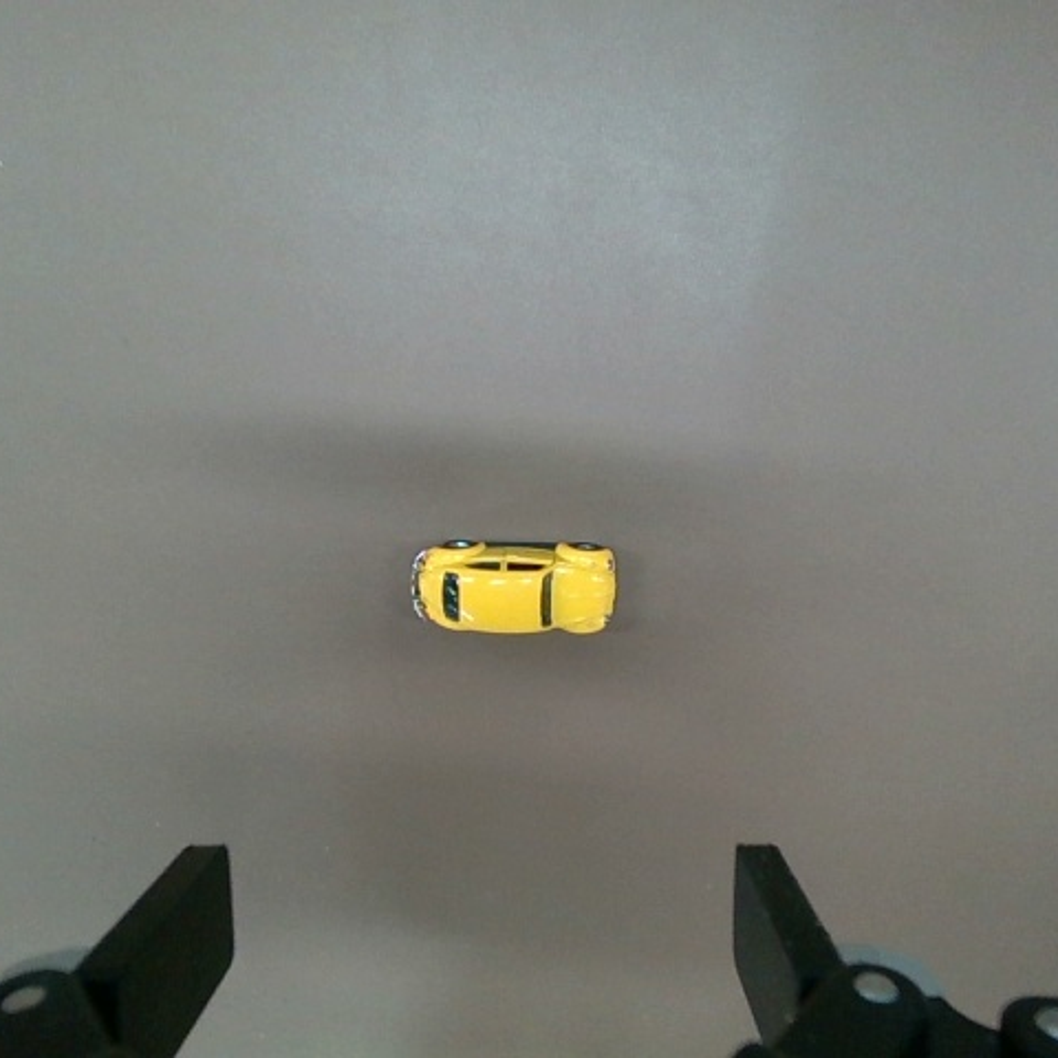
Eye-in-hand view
**Question:** Across, is the yellow beetle car bigger than 0.03 metres? Answer yes or no.
**Answer:** Yes

**Question:** The yellow beetle car — how long is it?
**Answer:** At full length, the yellow beetle car measures close to 0.109 metres.

